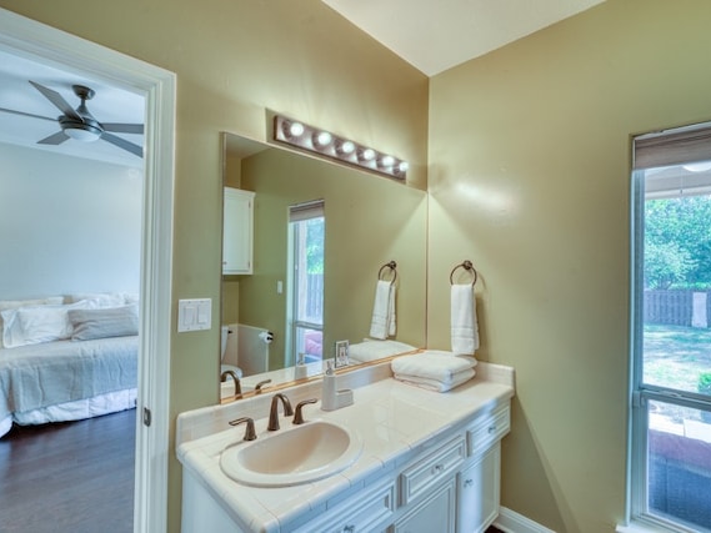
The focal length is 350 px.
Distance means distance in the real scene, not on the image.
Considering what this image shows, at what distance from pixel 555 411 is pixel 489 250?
90 cm

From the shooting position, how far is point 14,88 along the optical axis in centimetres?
267

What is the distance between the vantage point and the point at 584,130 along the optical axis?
172 cm

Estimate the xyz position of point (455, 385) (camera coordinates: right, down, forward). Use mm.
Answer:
(527, 625, 1856)

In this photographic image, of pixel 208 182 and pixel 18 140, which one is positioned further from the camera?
pixel 18 140

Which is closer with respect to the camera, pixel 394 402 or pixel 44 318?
pixel 394 402

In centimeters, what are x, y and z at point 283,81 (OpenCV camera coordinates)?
(-32, -82, 157)

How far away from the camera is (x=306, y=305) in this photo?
1.83m

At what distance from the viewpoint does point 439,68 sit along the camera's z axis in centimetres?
223

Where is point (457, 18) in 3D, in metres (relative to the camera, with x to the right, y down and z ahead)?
(0.52, -1.27, 1.79)

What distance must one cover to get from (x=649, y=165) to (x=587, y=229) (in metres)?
0.36

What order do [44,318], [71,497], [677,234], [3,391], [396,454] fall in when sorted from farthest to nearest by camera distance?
1. [44,318]
2. [3,391]
3. [71,497]
4. [677,234]
5. [396,454]

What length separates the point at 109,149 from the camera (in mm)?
4284

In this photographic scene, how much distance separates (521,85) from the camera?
6.32ft

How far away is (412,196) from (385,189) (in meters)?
0.23

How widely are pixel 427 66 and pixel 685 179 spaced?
1.50m

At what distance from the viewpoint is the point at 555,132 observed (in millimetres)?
1809

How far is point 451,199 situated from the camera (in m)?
2.20

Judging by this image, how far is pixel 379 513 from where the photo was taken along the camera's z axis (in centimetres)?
115

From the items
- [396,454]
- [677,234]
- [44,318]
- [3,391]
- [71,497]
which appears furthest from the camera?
[44,318]

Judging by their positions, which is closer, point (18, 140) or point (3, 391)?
point (3, 391)

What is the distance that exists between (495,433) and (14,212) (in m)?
5.16

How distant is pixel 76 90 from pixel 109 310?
236cm
